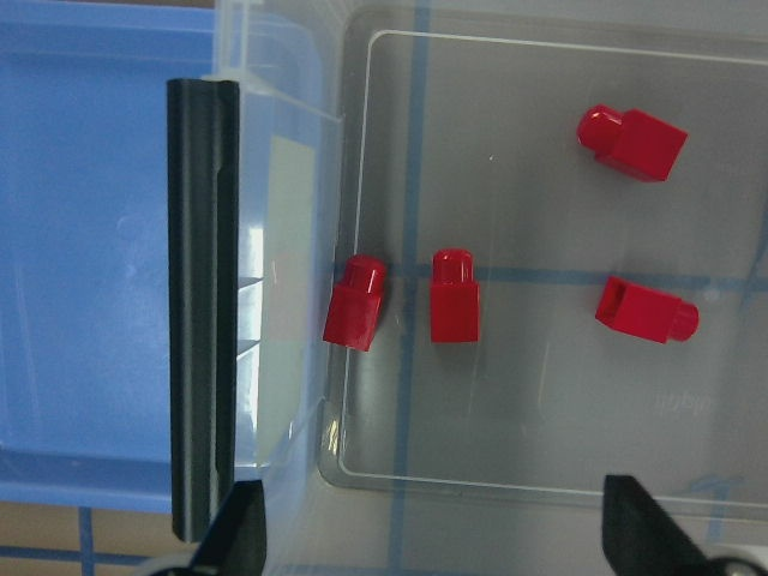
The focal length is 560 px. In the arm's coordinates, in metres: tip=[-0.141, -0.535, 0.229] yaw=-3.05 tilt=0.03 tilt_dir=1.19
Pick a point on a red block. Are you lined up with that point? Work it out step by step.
Red block: pixel (639, 144)
Where the gripper would land: (412, 325)
Offset right in the image ≈ 0.135 m
Offset up in the image ≈ 0.116 m
Image right, in the arm's axes = (cos(yaw), sin(yaw)) = (cos(-3.05), sin(-3.05)) = (-0.996, -0.091)
Image up, in the arm's axes = (-sin(yaw), cos(yaw)) = (0.091, -0.996)
Move = offset right × image right + offset up × image up = 0.135 × (-0.996, -0.091) + 0.116 × (0.091, -0.996) = (-0.124, -0.128) m
Goal = tip + move = (-0.141, -0.535) + (-0.124, -0.128) = (-0.265, -0.663) m
Length of the move = √((-0.124)² + (-0.128)²) = 0.178 m
Lined up (within 0.02 m)? 0.178 ≥ 0.02, so no
